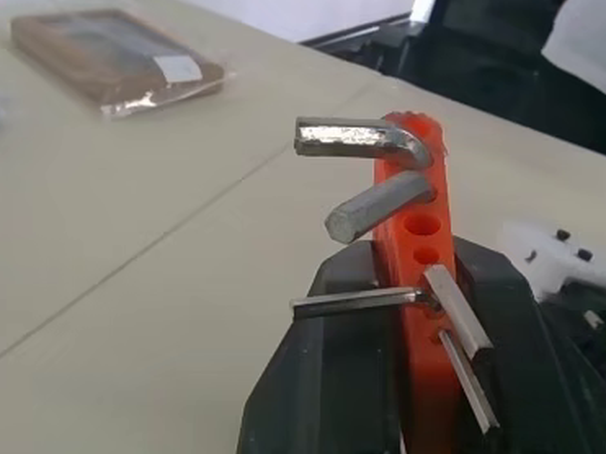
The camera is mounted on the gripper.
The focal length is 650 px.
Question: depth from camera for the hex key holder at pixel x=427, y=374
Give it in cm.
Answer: ~6.7 cm

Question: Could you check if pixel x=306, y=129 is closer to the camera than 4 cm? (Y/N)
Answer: N

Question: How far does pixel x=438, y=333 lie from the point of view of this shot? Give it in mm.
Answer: ~70 mm

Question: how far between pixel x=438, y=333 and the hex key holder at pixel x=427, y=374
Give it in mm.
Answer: ~5 mm

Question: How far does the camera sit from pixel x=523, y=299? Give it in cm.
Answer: ~7.2 cm

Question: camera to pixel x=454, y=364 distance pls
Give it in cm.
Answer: ~6.7 cm

